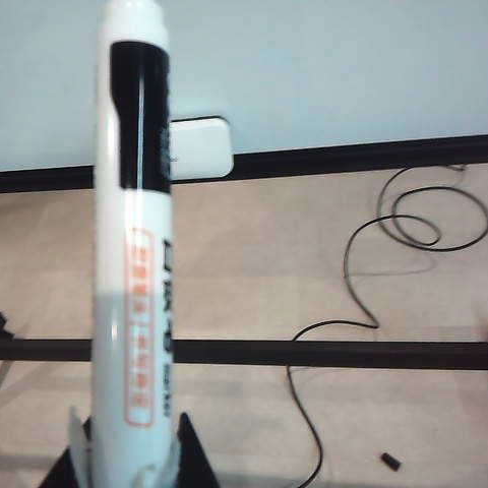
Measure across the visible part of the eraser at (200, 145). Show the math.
Actual span ≈ 6.0 cm
Opposite edges: (200, 117), (202, 178)
Span in the image = √((202 − 200)² + (178 − 117)²) = 61 px
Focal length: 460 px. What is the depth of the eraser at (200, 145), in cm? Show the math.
Distance = focal length × actual span ÷ span in the image = 460 × 6.0 ÷ 61 = 45.2 cm
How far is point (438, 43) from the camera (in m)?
0.379
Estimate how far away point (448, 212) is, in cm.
129.3
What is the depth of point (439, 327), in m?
1.041
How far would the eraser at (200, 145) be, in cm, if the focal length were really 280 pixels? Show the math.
Distance = focal length × actual span ÷ span in the image = 280 × 6.0 ÷ 61 = 27.5 cm
